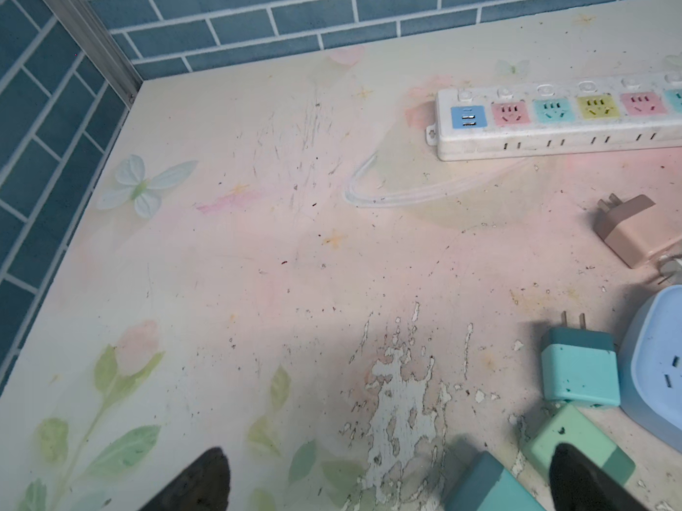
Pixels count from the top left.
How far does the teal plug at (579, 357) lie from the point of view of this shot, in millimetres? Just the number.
216
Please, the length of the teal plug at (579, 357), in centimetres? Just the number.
6.4
